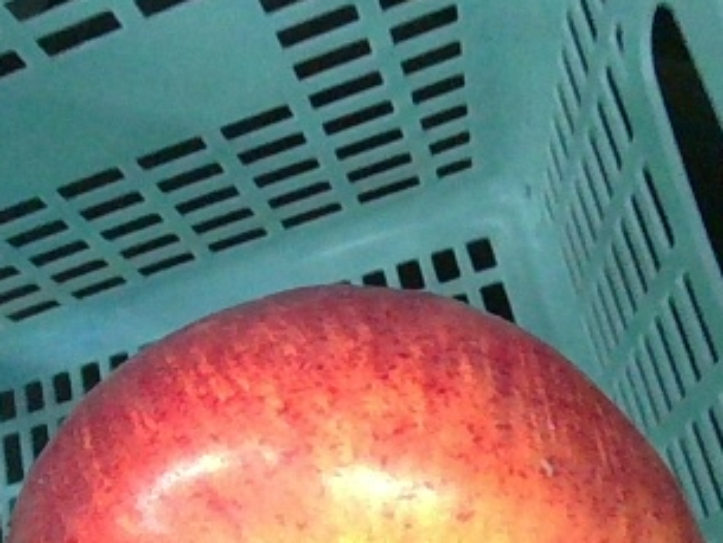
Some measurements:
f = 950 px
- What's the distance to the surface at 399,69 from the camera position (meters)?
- 0.308 meters.
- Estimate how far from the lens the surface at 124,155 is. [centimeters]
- 30.2 centimeters.
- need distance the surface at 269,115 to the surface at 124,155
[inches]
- 1.9 inches.
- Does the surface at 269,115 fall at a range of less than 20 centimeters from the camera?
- No.
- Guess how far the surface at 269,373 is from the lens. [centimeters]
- 7.8 centimeters.
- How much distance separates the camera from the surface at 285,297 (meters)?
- 0.089 meters.
